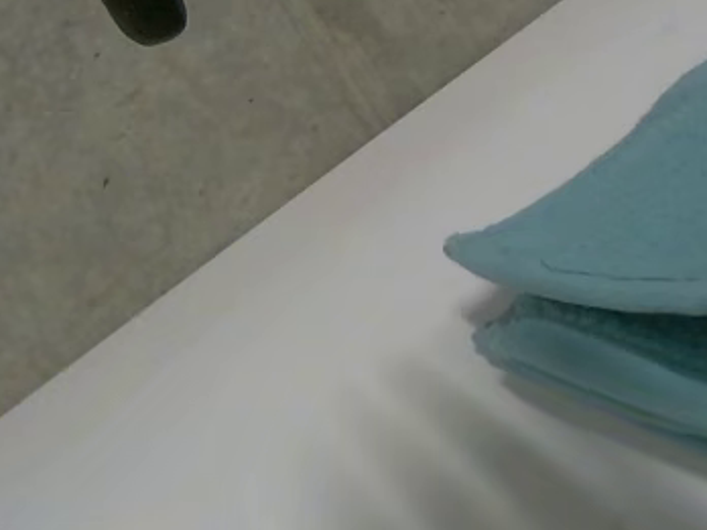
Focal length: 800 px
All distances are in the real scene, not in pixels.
distance the spot at pixel x=563, y=480 to the spot at pixel x=470, y=309 ... 12.4 cm.
additional distance the spot at pixel x=470, y=309 beyond the spot at pixel x=563, y=480 ... 11.4 cm.
depth of the spot at pixel x=553, y=175 ... 41.9 cm.
the spot at pixel x=368, y=415 z-depth ... 33.4 cm.
viewer distance to the spot at pixel x=531, y=492 ... 24.6 cm.
distance from camera to the spot at pixel x=547, y=78 ... 56.2 cm.
range the spot at pixel x=547, y=78 to the spot at pixel x=368, y=415 ... 33.0 cm.
